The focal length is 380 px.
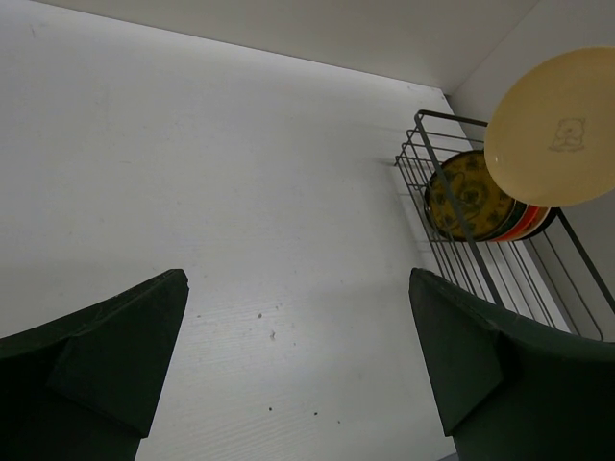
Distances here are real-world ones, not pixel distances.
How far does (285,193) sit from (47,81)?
335 mm

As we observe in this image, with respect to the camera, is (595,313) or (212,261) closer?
(212,261)

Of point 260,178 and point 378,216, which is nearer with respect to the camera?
point 260,178

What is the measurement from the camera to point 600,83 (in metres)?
0.446

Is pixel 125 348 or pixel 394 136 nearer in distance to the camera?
pixel 125 348

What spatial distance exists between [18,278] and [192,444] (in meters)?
0.230

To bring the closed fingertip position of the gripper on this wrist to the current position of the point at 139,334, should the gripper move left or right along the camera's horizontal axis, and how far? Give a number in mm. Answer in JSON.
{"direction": "left", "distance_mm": 45}

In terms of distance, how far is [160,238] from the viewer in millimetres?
435

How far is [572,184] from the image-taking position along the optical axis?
17.95 inches

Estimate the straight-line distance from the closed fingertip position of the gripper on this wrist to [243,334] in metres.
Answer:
0.297

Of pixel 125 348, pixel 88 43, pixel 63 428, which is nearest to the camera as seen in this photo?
pixel 63 428

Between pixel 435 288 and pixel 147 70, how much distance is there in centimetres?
57.3

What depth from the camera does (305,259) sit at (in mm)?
505

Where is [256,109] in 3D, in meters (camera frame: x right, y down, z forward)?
(-0.087, -0.204, 0.603)

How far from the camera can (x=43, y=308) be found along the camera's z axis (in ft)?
1.163

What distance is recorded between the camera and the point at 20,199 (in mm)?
392

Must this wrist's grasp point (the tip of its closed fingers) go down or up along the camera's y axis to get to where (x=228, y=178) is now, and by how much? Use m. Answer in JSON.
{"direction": "up", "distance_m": 0.096}

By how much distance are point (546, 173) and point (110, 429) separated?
1.783ft

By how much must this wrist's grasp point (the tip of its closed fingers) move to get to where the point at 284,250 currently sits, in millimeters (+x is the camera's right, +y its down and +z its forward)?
(-28, 3, 350)

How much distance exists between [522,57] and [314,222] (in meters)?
0.606

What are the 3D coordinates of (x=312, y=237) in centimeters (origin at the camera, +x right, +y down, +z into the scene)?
(0.4, 0.2, 52.8)

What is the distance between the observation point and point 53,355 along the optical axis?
74 mm

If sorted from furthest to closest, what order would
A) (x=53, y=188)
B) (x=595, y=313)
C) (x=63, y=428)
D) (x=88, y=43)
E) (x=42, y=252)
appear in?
(x=595, y=313) > (x=88, y=43) > (x=53, y=188) > (x=42, y=252) > (x=63, y=428)

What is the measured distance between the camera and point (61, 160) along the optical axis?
0.429 meters

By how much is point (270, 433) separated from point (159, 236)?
0.815 ft

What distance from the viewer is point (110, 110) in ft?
1.601

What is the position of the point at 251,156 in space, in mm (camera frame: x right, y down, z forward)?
(-87, -117, 552)
